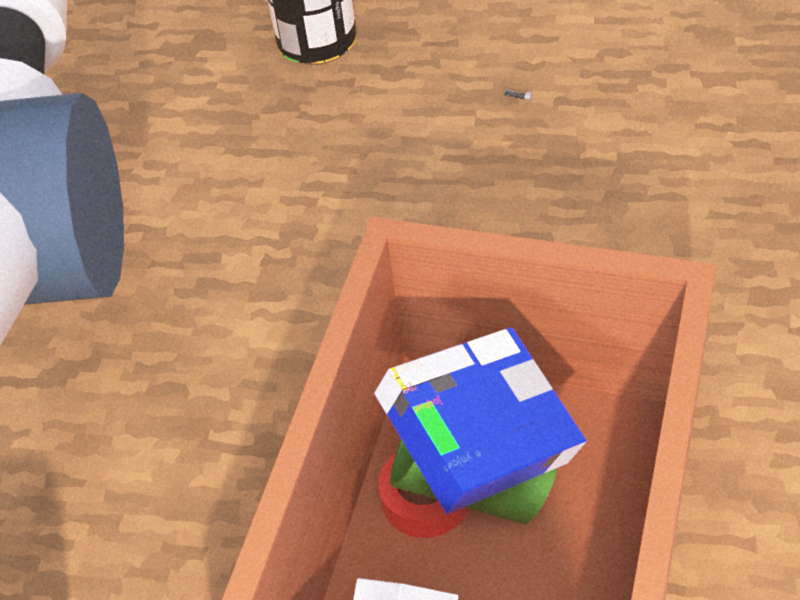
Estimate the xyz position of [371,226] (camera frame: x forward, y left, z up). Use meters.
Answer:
(0.768, 0.017, 0.043)

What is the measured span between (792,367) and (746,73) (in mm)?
282

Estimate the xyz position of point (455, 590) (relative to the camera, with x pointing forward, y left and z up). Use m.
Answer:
(0.741, -0.031, -0.164)

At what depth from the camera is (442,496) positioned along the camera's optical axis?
0.67m

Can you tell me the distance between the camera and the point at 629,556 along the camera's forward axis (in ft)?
2.44

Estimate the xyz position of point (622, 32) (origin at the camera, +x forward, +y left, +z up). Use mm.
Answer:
(1049, -178, 214)

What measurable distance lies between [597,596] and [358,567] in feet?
0.45

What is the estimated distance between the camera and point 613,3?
3.524 ft

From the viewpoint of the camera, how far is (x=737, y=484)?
0.77m

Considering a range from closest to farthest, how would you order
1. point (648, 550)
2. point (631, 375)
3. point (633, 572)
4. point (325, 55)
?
1. point (648, 550)
2. point (633, 572)
3. point (631, 375)
4. point (325, 55)

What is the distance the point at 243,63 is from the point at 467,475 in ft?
1.71

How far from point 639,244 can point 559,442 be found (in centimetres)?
25.5

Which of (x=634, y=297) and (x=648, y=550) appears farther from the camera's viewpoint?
(x=634, y=297)

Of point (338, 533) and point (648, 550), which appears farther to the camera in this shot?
point (338, 533)

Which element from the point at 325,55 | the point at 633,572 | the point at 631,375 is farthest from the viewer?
the point at 325,55

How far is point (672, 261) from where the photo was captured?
2.396 feet

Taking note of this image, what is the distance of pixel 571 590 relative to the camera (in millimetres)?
734

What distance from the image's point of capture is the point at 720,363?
0.83m

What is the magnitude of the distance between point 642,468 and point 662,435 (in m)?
0.13

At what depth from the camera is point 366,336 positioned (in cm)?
75.0

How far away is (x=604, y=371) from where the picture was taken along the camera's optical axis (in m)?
0.80

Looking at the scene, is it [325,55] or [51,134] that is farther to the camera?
[325,55]

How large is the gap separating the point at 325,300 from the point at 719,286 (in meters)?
0.26
